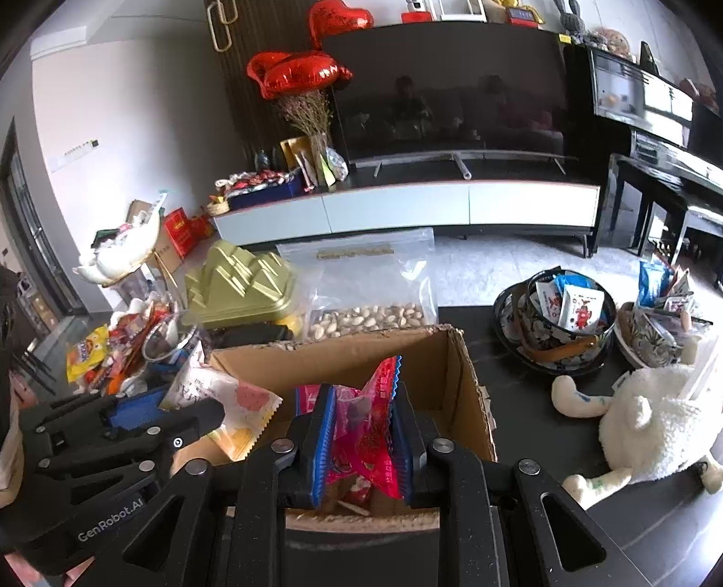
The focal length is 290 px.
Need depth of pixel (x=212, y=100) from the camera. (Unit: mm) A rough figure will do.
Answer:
2455
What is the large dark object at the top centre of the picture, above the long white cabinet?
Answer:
A television
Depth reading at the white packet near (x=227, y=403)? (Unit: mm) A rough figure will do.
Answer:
149
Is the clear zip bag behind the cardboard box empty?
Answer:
No, it has a layer of nuts in the bottom.
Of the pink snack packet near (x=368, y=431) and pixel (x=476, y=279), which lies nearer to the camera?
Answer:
pink snack packet near (x=368, y=431)
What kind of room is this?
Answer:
A living room
